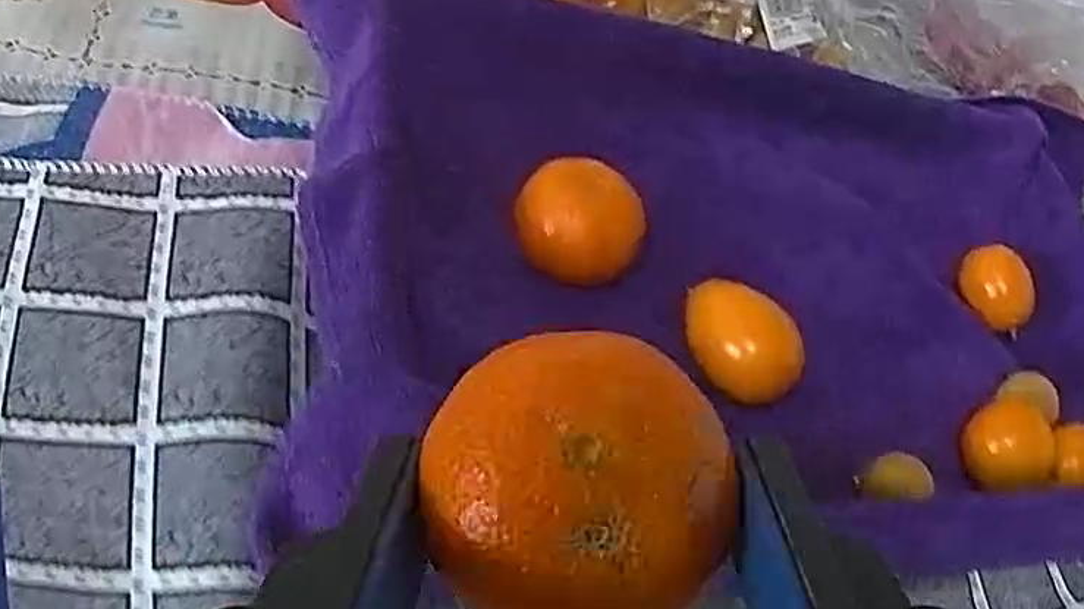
Would a person facing the camera need to reach to their left to get the grey checked cloth at [109, 341]?

no

Suppose the image is cut down the middle and the two halves trade places. Would the part of the grey checked cloth at [109, 341] then sit in the right-hand half?

yes

